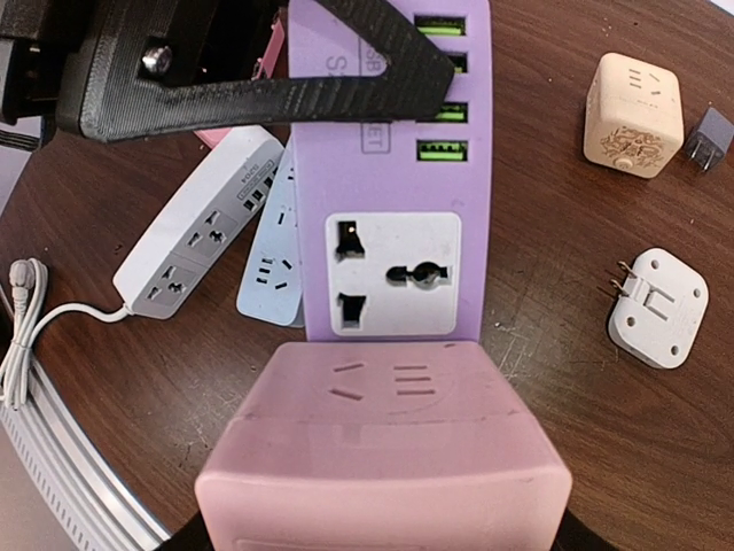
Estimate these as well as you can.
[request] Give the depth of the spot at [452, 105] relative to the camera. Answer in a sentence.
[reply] I'd say 3.3 inches.
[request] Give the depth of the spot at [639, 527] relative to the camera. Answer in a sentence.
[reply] I'd say 6.7 inches.
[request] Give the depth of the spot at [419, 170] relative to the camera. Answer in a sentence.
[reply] I'd say 3.6 inches.
